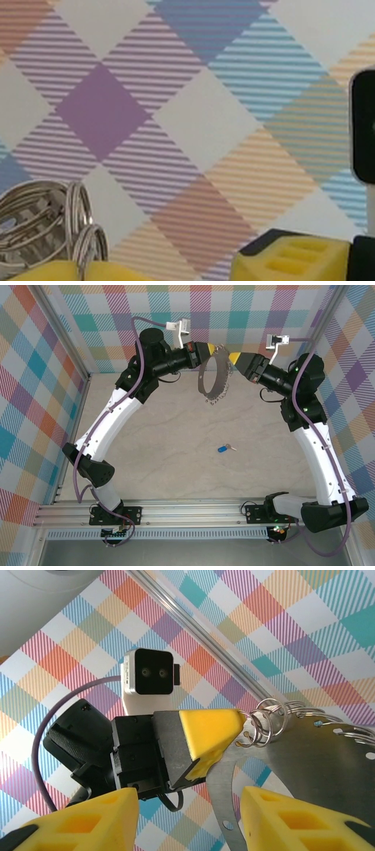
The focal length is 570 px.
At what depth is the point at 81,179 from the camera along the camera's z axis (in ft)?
2.336

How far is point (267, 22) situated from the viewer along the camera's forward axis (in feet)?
2.041

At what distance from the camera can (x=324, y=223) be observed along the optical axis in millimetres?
665

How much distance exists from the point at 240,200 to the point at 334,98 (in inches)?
6.02

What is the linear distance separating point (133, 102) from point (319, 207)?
23.2 centimetres

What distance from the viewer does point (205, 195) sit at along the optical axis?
684 millimetres

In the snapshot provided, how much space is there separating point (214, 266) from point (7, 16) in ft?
1.284

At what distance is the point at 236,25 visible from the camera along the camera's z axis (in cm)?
62.9

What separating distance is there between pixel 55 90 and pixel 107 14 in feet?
0.383

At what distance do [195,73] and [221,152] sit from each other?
93 millimetres

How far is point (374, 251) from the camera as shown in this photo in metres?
0.211

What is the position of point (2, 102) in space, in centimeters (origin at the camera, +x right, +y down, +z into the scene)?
(-23.7, -4.7, 70.8)

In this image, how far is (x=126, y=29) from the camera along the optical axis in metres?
0.653

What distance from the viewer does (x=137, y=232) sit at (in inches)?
28.07

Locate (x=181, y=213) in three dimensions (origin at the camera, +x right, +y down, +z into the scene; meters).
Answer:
(-0.010, 0.084, 0.696)

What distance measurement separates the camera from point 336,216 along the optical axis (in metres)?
0.660

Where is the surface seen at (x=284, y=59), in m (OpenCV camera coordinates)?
(0.100, -0.087, 0.628)

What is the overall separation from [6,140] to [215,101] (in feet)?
0.905
